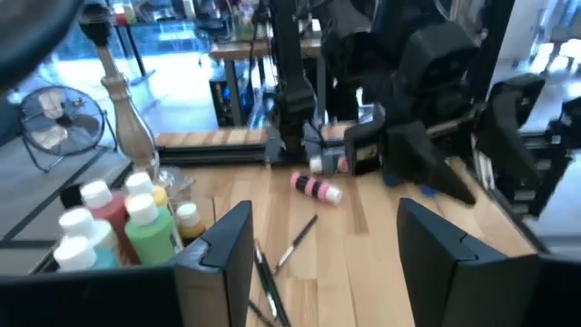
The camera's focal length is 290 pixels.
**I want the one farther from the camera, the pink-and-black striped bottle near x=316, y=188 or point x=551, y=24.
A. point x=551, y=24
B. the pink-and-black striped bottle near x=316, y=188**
A.

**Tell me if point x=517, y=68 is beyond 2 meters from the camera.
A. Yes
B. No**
A.

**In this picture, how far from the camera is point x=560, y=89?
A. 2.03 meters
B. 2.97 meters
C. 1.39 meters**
B.

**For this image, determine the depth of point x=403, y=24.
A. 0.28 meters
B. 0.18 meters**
A.

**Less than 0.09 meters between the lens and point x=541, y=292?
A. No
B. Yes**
B.

